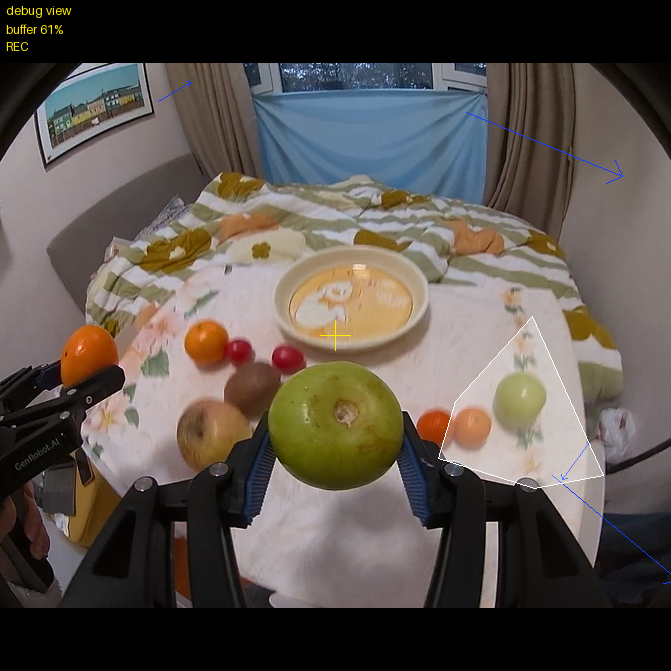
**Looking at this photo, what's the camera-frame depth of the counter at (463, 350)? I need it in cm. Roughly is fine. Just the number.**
28

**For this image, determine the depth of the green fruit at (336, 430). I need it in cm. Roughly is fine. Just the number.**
8

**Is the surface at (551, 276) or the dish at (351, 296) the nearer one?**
dish at (351, 296)

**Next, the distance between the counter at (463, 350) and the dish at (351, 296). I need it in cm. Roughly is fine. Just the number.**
16

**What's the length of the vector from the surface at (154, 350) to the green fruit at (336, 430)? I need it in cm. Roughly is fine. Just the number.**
38

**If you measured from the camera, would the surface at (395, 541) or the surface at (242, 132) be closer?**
surface at (395, 541)

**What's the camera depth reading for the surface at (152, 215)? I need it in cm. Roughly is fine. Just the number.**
109

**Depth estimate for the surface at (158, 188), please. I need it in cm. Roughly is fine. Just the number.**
108

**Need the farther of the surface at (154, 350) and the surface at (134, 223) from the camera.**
surface at (134, 223)

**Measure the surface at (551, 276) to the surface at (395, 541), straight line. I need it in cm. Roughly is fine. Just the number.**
86

